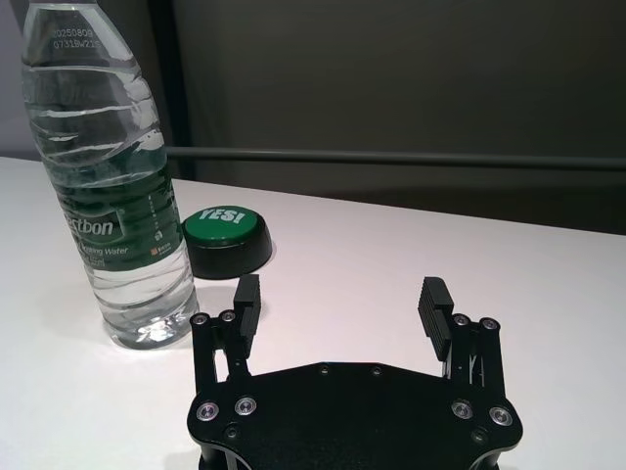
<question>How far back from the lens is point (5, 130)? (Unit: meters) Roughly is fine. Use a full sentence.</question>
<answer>Measured from the camera, point (5, 130) is 0.60 m away.</answer>
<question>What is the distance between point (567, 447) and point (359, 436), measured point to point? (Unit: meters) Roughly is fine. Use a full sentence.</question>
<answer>The distance from point (567, 447) to point (359, 436) is 0.17 m.</answer>
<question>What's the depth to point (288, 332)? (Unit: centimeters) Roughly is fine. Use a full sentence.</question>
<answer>Point (288, 332) has a depth from the camera of 28 cm.</answer>
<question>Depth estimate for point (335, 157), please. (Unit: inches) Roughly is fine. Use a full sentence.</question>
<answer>Point (335, 157) sits 27 in from the camera.</answer>
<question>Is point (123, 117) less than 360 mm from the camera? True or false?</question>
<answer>True</answer>
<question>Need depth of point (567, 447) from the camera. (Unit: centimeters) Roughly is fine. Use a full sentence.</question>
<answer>Seen from the camera, point (567, 447) lies at a depth of 20 cm.</answer>
